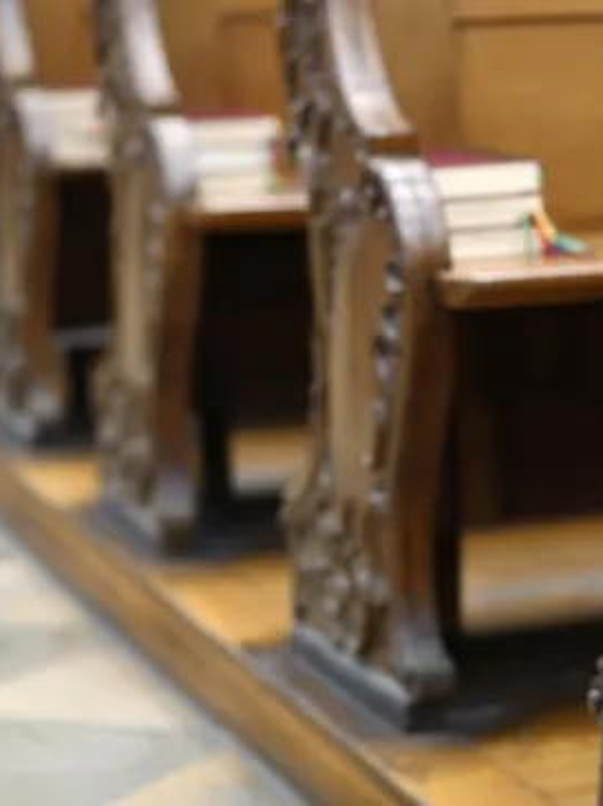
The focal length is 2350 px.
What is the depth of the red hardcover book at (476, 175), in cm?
299.4
